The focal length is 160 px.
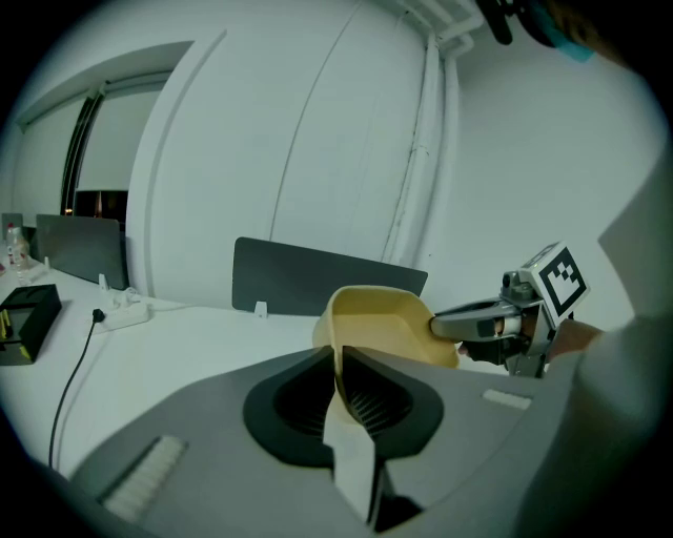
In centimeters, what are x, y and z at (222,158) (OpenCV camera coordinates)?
(-37.9, -36.7, 39.8)

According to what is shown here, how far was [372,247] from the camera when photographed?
28.37 inches

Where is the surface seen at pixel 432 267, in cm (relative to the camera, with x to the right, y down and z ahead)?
(53.0, -0.3, 79.4)

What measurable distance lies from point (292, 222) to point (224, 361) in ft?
1.58

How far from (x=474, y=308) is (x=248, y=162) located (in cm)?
68.4

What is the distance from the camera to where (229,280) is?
528 millimetres

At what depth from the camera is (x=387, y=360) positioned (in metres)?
0.08

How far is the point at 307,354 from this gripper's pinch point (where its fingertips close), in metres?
0.03

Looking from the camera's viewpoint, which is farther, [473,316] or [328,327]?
[473,316]

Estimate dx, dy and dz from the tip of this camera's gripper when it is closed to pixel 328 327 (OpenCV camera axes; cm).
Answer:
(-1.4, -0.8, 0.6)

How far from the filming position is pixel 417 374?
0.06 meters

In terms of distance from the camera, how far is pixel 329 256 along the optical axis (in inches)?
20.12

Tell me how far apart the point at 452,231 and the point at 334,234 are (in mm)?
635

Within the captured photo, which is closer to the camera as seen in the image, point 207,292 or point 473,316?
point 473,316

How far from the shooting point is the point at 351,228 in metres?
0.65

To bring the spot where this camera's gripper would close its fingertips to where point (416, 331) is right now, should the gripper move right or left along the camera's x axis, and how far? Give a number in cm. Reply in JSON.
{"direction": "right", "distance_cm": 10.0}

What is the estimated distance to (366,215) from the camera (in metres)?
0.66

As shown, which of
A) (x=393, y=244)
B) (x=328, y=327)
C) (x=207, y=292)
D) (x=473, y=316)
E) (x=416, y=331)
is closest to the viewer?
(x=328, y=327)

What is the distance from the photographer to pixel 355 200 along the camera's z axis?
62.0 centimetres

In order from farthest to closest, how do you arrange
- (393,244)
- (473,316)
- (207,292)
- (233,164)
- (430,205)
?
(430,205)
(393,244)
(207,292)
(233,164)
(473,316)

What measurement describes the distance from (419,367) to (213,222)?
2.080ft

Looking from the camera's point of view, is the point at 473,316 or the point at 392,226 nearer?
the point at 473,316

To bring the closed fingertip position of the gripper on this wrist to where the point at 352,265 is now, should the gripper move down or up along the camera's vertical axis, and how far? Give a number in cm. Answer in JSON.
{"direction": "up", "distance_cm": 6.3}

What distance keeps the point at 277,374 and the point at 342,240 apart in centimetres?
61.4

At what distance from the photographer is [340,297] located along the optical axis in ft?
0.50

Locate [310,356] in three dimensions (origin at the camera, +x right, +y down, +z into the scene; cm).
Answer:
(-1.6, 5.6, 9.2)

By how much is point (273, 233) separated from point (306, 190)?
198 mm
